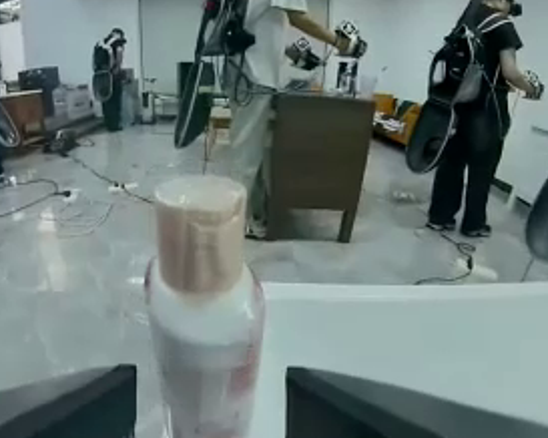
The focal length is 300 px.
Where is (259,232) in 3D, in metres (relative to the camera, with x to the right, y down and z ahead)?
(-0.072, 0.070, 1.609)

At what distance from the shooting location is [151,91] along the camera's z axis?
16.007 feet

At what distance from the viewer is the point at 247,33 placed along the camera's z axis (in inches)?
44.79

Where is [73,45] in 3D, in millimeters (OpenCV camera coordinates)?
(-3419, -3155, 4142)

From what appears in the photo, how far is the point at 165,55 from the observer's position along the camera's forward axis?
464.5 cm

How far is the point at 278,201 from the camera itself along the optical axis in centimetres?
152.1

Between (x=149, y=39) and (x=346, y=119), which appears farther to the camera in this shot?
(x=149, y=39)

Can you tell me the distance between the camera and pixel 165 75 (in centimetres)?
479.9

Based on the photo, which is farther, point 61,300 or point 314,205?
point 314,205

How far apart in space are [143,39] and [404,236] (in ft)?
16.755

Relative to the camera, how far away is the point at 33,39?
3871mm

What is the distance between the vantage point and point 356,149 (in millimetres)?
1444

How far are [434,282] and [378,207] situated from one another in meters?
0.857

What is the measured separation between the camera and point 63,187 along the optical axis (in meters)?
2.043

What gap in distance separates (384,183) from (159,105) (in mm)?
4207

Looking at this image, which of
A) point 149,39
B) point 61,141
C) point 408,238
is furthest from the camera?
point 149,39

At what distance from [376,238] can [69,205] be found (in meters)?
2.006

